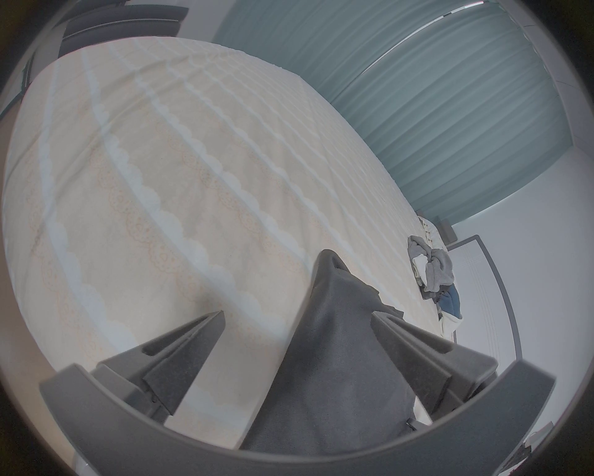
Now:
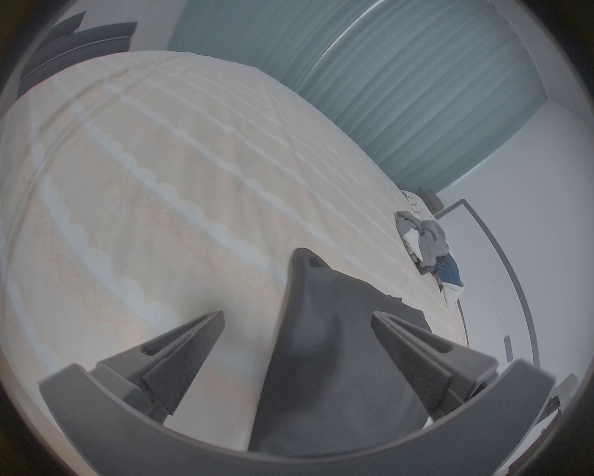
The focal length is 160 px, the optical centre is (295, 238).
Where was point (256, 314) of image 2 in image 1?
[289, 292]
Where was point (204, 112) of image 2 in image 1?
[259, 116]
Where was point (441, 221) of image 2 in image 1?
[451, 253]
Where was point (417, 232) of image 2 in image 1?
[426, 258]
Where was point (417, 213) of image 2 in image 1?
[429, 241]
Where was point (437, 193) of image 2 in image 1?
[453, 225]
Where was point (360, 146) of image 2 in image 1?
[385, 167]
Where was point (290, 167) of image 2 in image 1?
[325, 179]
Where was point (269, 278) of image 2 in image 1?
[302, 266]
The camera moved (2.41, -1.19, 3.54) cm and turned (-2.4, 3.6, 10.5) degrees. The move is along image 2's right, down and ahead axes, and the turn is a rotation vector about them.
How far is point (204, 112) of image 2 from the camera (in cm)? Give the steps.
Same point in image 1: (259, 116)
Lens distortion: too large to triangulate
Depth ≈ 19.3 cm
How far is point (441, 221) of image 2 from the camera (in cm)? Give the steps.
Same point in image 1: (451, 253)
Lens distortion: too large to triangulate
Depth ≈ 113.0 cm
